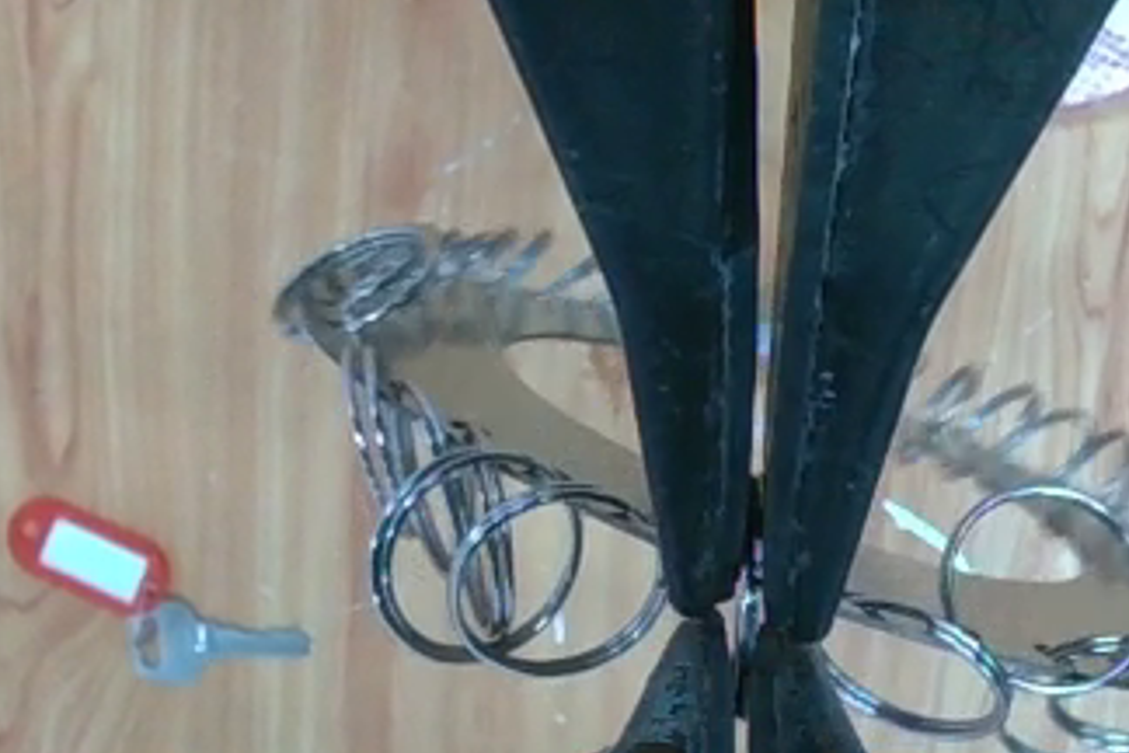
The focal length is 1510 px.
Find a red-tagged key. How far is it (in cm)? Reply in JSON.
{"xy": [99, 559], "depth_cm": 42.4}
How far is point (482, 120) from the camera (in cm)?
40.3
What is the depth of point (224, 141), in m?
0.407
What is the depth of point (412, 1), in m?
0.399
